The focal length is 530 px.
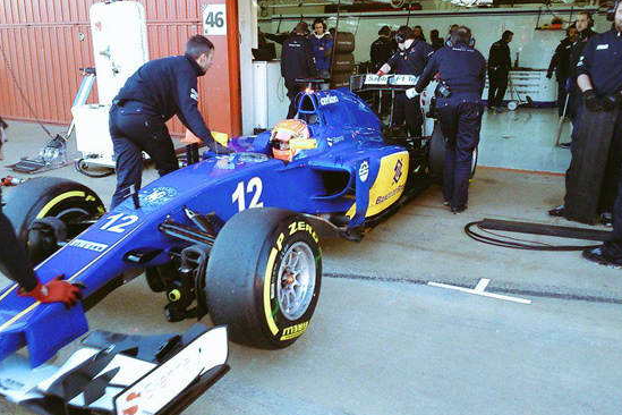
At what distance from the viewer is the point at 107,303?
151 inches

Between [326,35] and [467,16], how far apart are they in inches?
353

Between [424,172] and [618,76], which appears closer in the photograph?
[618,76]

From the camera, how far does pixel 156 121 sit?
4721mm

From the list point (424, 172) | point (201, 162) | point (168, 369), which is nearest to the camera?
point (168, 369)

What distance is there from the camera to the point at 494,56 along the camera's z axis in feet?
50.3

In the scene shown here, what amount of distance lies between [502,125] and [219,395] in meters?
12.1

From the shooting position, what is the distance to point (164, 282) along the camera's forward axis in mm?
3301

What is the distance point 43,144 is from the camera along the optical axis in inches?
405

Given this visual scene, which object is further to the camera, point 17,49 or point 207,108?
point 17,49

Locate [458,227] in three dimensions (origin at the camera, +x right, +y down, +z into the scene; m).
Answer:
(1.56, 0.21, 5.61)

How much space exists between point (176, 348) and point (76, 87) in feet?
37.9

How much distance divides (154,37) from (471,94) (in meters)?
7.37

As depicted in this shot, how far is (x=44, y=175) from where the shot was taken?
7.83 metres

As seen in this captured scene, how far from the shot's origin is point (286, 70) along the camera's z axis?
1031cm

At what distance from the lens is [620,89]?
5163 mm

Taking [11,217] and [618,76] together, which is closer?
[11,217]

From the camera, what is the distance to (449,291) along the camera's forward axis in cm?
405

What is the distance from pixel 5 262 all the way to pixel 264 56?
9349 millimetres

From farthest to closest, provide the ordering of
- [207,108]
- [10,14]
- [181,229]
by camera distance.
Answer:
[10,14] → [207,108] → [181,229]

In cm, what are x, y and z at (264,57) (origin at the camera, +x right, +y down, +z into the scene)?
(-95, -307, 1102)

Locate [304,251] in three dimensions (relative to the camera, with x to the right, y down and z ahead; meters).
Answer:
(-0.04, 0.26, 3.17)

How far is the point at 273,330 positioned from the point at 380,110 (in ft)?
15.4
